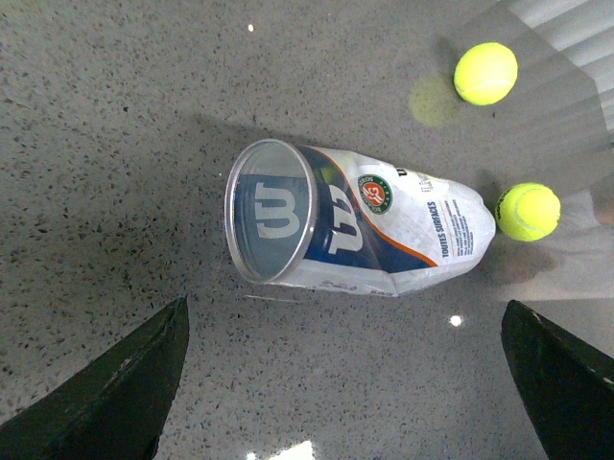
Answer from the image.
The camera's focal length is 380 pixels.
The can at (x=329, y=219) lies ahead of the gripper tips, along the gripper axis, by 0.08 metres.
